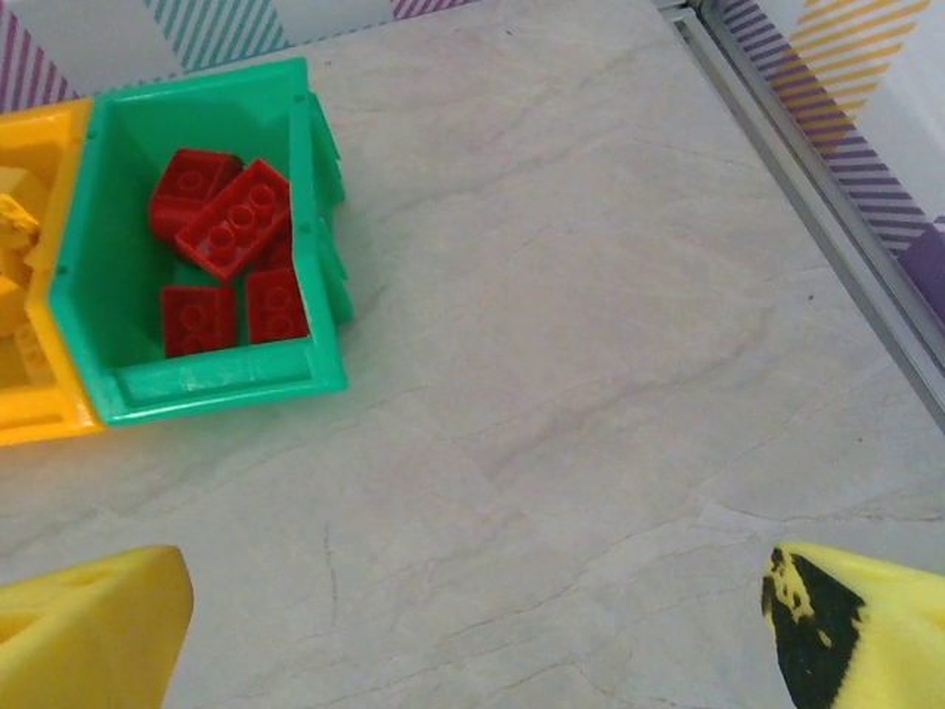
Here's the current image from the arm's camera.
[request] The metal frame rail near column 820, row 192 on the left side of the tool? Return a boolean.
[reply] false
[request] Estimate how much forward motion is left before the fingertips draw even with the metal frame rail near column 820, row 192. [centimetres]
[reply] 30 centimetres
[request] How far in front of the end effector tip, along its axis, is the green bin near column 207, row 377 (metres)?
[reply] 0.17 metres
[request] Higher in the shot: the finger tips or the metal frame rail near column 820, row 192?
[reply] the metal frame rail near column 820, row 192
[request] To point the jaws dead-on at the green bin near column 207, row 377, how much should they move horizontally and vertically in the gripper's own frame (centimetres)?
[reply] 13 centimetres to the left, 6 centimetres down
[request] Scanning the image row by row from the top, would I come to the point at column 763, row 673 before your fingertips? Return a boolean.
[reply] false
